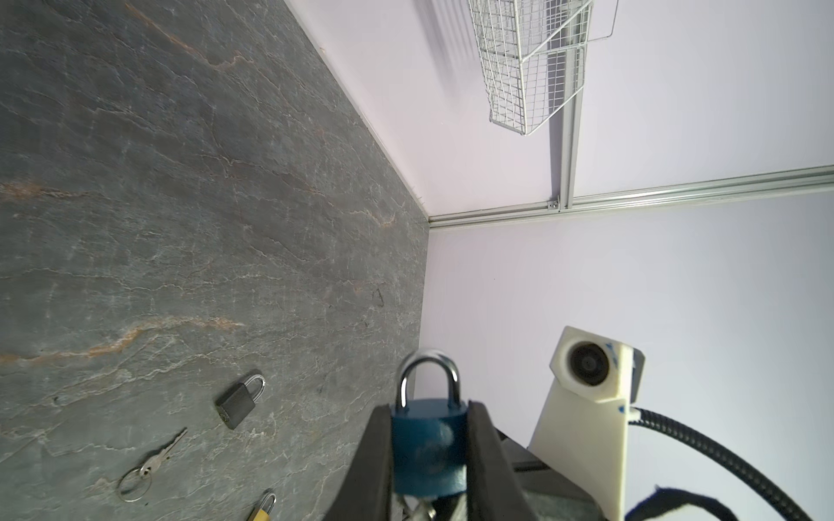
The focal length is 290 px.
Mirror the photo across its vertical centre line. From the silver shackle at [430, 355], which way is the dark padlock at [236, 404] now, right or left?
A: left B: right
B
Does a tool sliding straight from the dark padlock at [236, 404] to the silver shackle move toward the image's left edge?
A: yes B: no
B
With two side-by-side cameras at this spot, which would have the bigger pixel offset between views: the silver shackle or the dark padlock at [236, 404]?
A: the dark padlock B: the silver shackle
B
Under the convention that brightness falls off with distance from the lens in a depth image, which object shows up more dimly, the dark padlock at [236, 404] or the silver shackle?
A: the dark padlock B: the silver shackle
A
